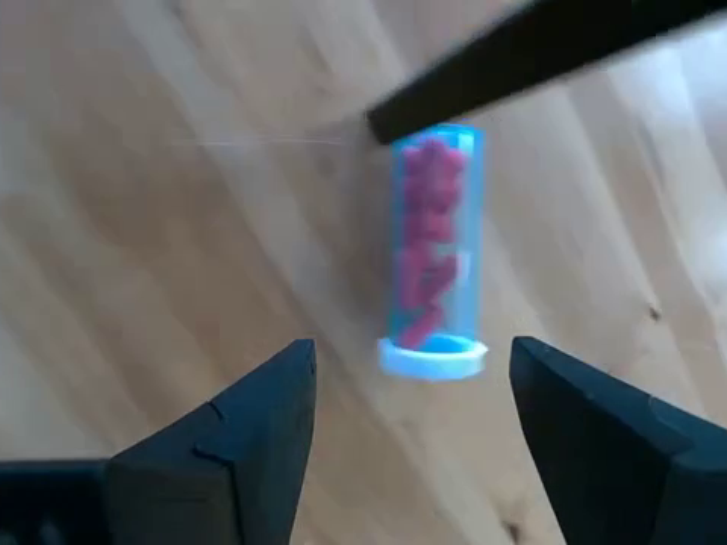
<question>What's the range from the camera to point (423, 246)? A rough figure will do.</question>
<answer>~0.13 m</answer>
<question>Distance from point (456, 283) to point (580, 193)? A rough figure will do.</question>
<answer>~0.06 m</answer>
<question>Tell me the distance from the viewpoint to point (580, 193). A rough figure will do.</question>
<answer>~0.15 m</answer>
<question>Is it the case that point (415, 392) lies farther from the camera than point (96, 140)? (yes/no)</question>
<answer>yes</answer>
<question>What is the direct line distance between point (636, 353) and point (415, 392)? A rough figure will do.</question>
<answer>~0.08 m</answer>
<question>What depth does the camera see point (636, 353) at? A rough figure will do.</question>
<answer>~0.16 m</answer>
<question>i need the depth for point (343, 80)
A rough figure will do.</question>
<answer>~0.13 m</answer>
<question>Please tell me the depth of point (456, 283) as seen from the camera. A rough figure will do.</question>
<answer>~0.13 m</answer>
